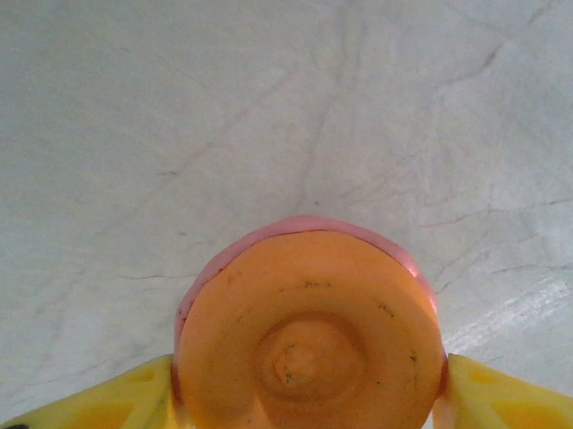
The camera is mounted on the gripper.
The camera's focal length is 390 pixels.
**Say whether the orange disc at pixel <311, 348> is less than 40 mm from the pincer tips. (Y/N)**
Y

